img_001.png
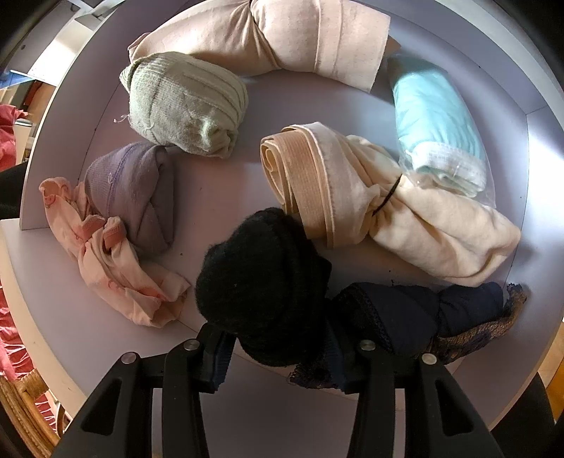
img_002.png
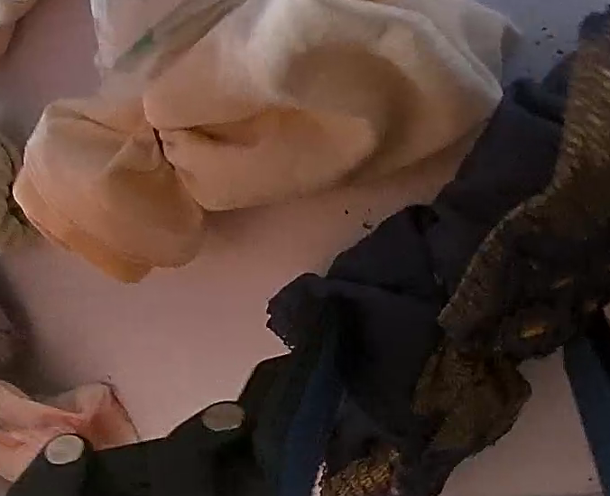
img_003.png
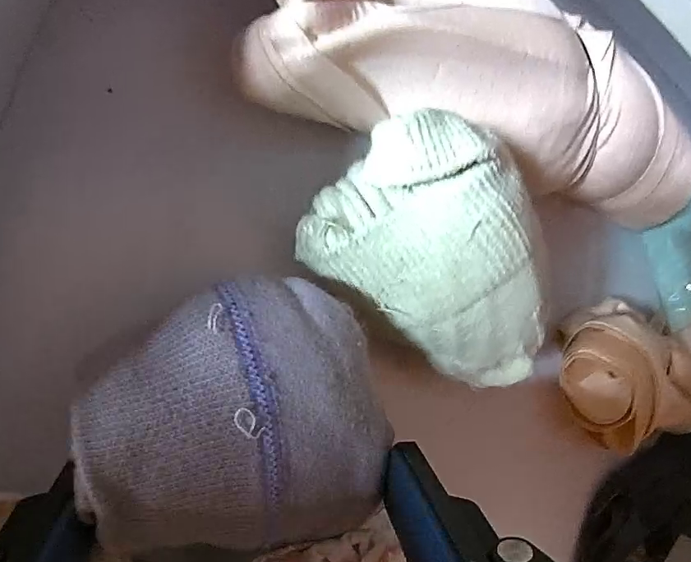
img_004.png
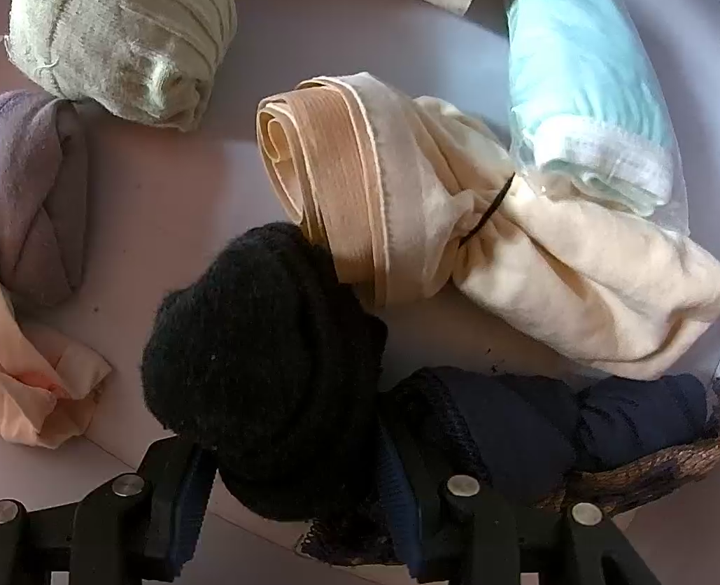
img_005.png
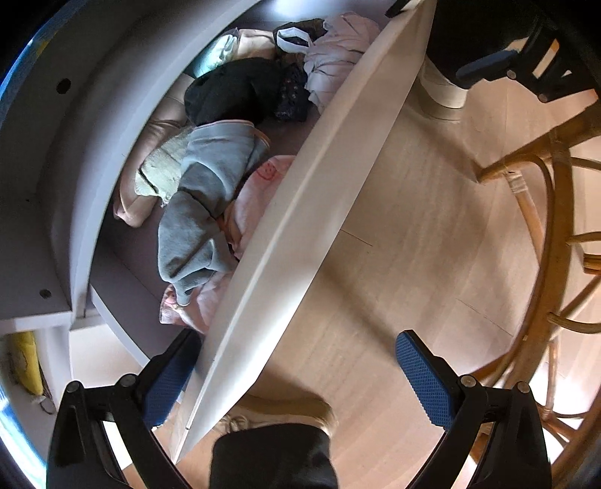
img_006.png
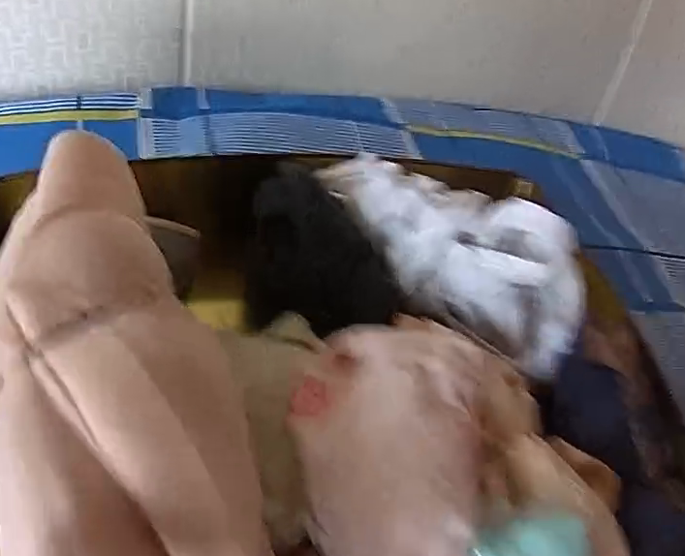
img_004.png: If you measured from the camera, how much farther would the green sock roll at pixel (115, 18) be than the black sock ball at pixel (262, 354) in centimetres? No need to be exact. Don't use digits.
six centimetres
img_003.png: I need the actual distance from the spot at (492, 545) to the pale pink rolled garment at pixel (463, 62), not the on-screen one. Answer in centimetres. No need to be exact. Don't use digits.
thirteen centimetres
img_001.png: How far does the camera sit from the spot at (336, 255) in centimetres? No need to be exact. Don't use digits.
twenty-one centimetres
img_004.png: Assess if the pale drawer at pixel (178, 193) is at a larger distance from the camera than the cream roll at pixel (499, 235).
yes
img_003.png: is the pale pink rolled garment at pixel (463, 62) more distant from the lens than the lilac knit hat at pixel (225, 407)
yes
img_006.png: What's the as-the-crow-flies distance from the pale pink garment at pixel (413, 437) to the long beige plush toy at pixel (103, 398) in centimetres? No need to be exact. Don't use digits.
nine centimetres
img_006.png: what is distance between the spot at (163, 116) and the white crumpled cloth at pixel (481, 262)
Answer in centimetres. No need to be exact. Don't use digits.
twenty-four centimetres
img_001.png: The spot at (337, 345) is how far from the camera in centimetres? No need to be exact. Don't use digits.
eight centimetres
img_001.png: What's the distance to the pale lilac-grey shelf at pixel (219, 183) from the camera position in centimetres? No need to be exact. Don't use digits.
twenty-three centimetres
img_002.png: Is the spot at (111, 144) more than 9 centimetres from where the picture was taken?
yes
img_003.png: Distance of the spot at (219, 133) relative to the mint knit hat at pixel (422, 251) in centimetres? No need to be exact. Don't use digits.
eight centimetres
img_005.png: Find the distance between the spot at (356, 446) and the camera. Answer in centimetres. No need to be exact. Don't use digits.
thirty-four centimetres
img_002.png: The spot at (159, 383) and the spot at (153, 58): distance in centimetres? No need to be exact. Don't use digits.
thirteen centimetres
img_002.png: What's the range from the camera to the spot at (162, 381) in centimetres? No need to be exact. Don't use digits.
twenty-one centimetres
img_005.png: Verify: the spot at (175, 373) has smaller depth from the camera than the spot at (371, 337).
yes
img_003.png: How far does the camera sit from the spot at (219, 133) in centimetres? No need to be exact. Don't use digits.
sixteen centimetres
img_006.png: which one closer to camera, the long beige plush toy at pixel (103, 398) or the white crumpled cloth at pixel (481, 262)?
the long beige plush toy
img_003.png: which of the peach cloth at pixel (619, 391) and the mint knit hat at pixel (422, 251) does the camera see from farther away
the peach cloth
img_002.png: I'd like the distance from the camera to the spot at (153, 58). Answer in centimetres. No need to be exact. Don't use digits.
fourteen centimetres
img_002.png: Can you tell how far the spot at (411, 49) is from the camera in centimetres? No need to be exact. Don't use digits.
eleven centimetres
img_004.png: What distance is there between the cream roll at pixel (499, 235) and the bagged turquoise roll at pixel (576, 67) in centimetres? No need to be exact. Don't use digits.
eight centimetres
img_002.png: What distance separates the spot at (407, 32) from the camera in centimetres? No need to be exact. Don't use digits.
eleven centimetres
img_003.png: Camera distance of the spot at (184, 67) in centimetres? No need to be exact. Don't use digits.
sixteen centimetres
